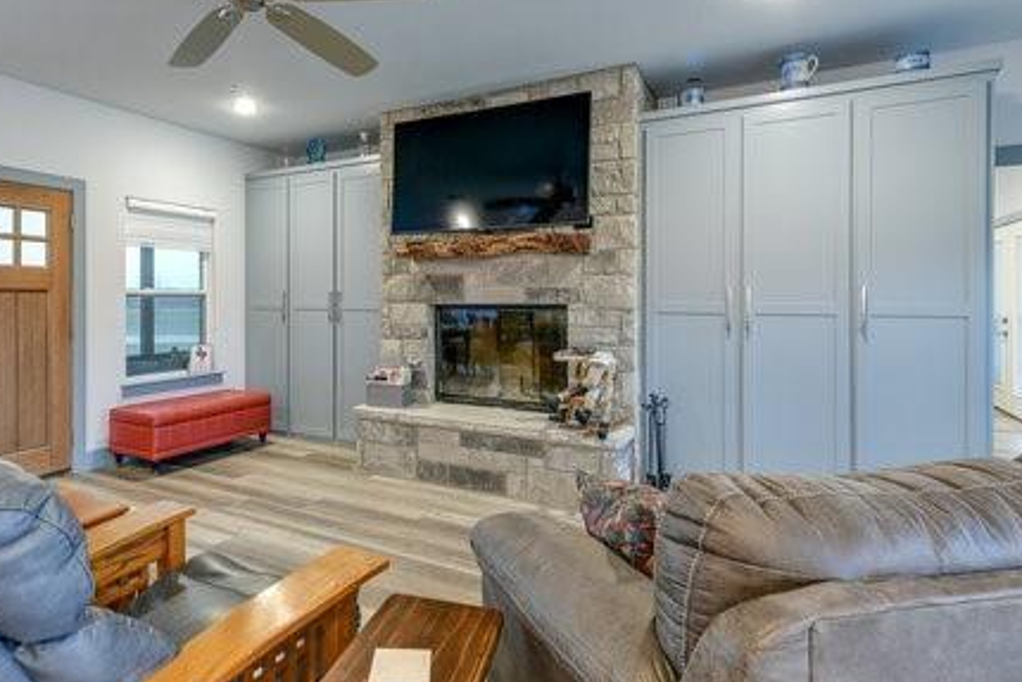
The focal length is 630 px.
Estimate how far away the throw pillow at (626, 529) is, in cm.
146.7
